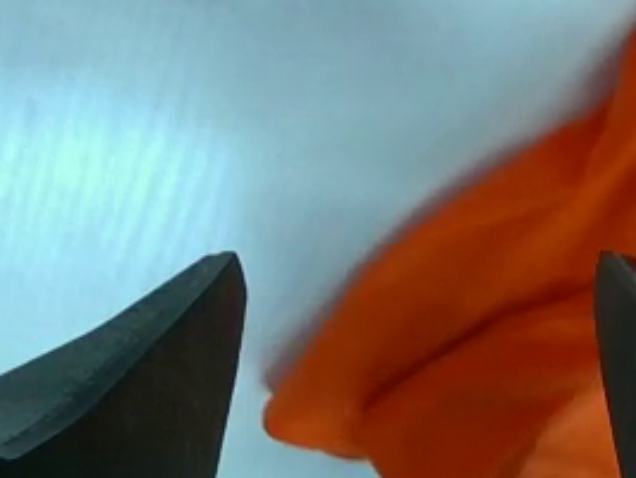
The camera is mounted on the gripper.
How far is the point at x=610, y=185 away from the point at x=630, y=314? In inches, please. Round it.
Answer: roughly 4 in
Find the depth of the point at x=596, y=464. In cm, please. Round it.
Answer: roughly 32 cm
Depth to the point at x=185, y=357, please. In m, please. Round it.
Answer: roughly 0.12 m
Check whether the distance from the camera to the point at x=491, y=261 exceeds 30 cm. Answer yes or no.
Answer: no
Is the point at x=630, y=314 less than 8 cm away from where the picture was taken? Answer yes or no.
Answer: no
